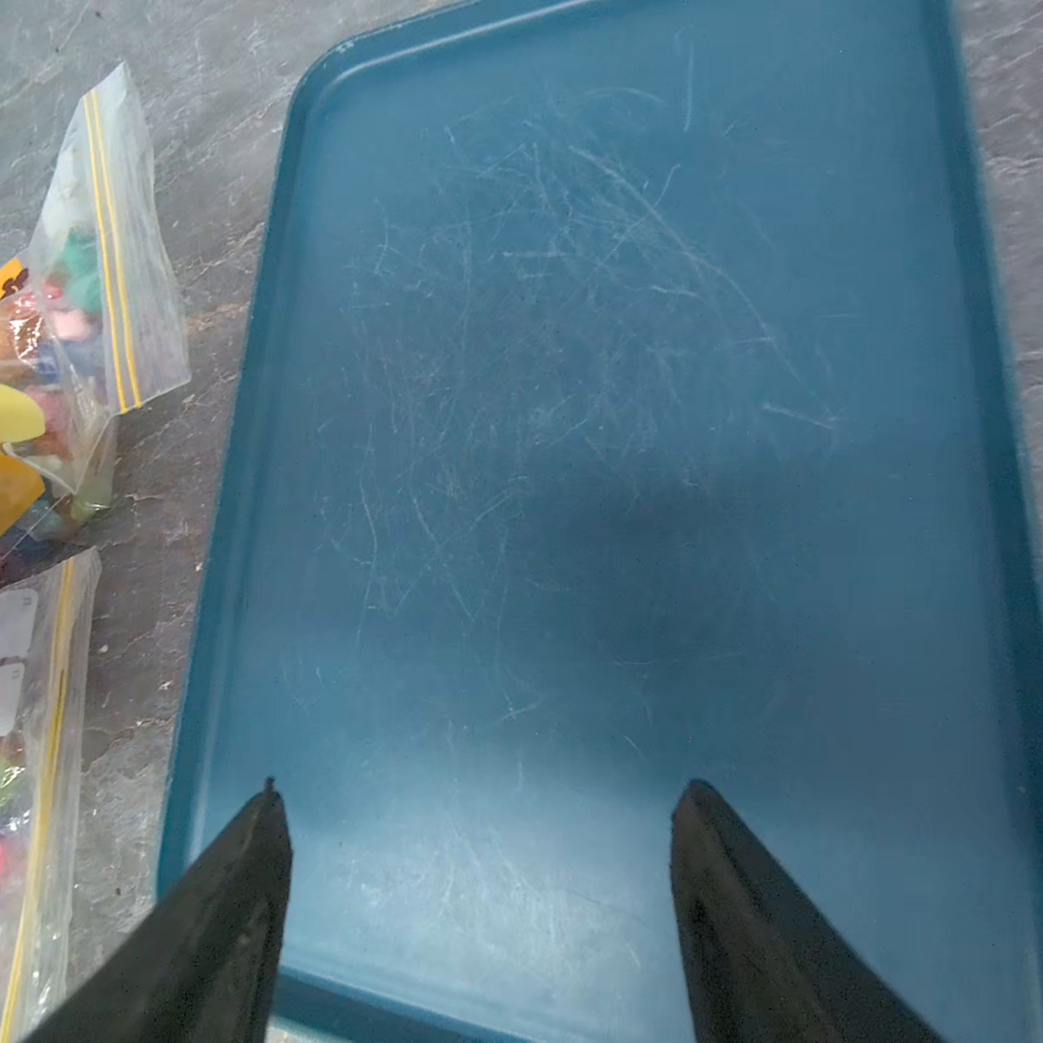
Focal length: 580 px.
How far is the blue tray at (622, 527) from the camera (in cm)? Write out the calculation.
True span ~ 28.2 cm
Edges: (216, 521), (1028, 521)
Span in the image = 1028 - 216 = 812 px
Depth = focal length * true span / span in the image = 580 * 28.2 / 812 = 20.1 cm
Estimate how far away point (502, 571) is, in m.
0.210
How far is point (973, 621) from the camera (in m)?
0.163
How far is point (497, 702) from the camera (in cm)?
19.8
